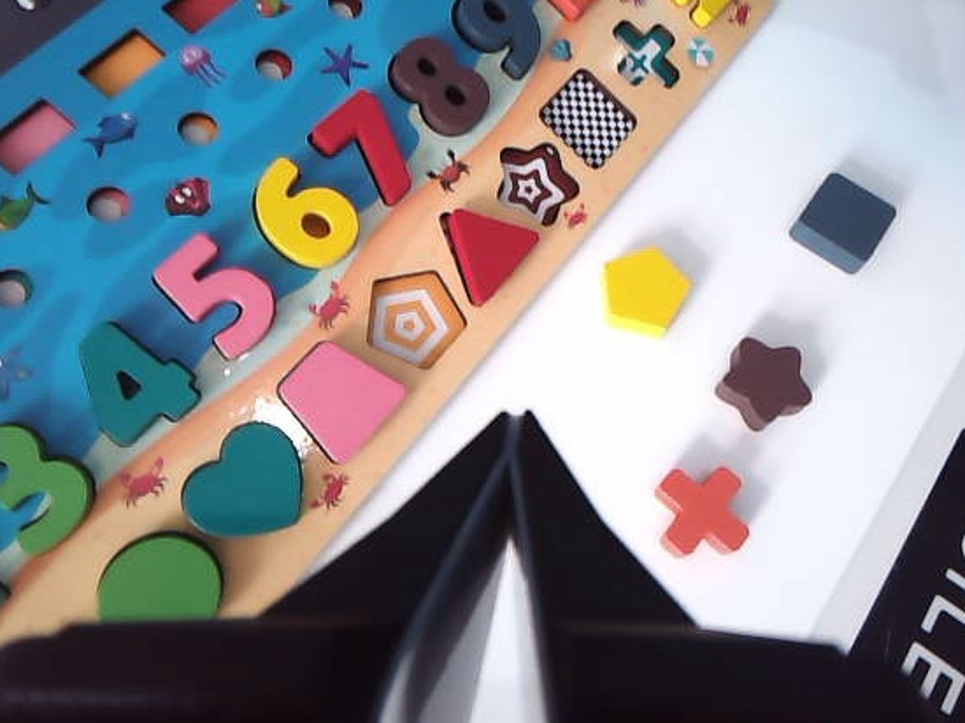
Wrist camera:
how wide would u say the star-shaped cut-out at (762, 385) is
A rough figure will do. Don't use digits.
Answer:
Three centimetres
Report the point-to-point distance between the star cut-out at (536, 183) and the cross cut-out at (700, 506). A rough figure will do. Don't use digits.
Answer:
Fourteen centimetres
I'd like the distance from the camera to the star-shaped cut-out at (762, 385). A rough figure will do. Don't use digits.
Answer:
Thirty-one centimetres
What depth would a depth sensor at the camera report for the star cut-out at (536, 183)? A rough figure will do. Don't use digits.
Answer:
Thirty-two centimetres
